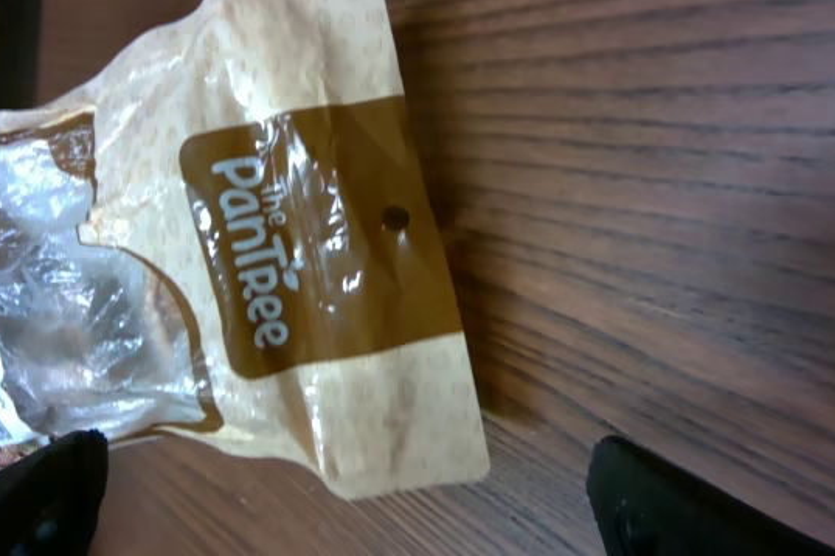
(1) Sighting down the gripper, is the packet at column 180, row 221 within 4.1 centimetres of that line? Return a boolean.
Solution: False
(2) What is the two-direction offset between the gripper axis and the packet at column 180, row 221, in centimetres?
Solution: left 5.4, up 2.1
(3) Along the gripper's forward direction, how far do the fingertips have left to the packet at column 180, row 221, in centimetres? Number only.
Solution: 7.8
